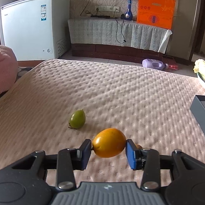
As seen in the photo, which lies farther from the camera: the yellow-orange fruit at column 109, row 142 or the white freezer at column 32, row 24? white freezer
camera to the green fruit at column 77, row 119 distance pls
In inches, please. 9.6
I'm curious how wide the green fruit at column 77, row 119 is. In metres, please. 0.029
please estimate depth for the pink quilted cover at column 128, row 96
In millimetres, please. 339
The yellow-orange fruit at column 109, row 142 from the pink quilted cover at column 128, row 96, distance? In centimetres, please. 21.5
